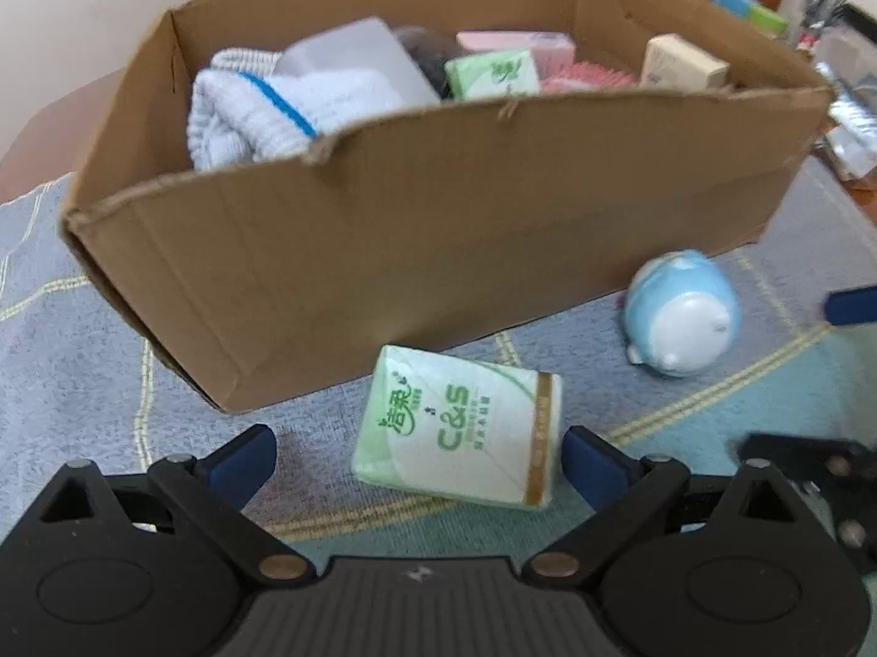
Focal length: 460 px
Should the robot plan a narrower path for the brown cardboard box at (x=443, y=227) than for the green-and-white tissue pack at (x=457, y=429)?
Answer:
No.
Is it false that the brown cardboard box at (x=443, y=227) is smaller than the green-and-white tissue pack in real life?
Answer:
Yes.
